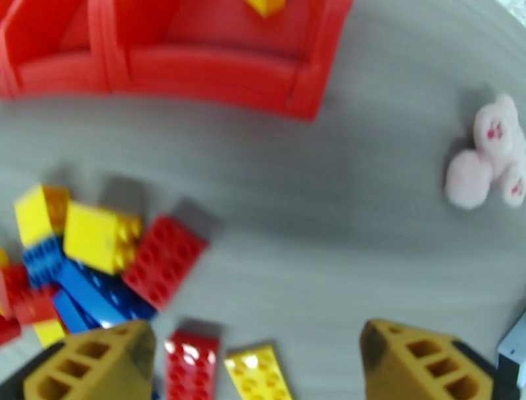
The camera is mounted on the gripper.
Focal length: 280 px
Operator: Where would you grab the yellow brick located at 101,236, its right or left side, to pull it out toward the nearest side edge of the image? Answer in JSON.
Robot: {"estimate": "left"}
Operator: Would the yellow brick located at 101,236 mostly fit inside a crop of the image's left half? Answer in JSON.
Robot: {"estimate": "yes"}
